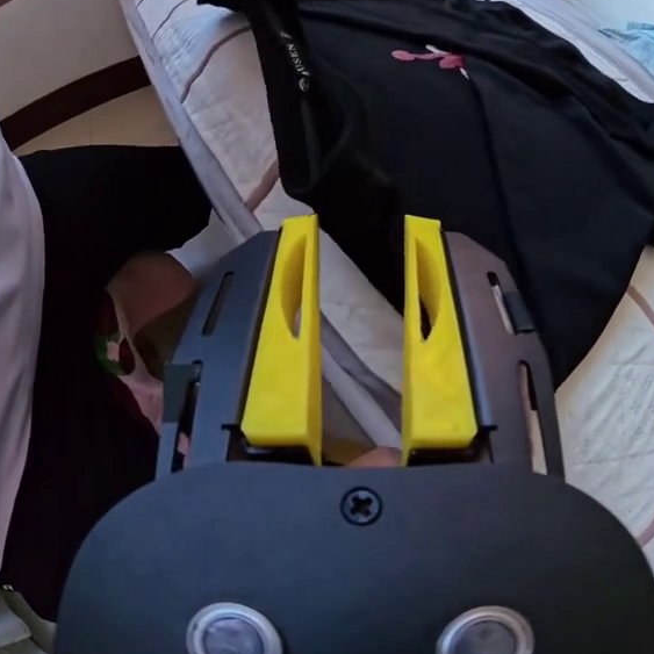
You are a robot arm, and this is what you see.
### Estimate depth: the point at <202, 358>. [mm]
It's about 80 millimetres away.

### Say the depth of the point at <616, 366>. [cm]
It's 15.7 centimetres away.

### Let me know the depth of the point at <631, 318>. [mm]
Roughly 167 millimetres.

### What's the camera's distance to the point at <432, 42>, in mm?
Roughly 248 millimetres.

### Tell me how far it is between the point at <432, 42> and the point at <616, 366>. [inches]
~14.1 inches

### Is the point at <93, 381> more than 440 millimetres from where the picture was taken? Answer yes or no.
No

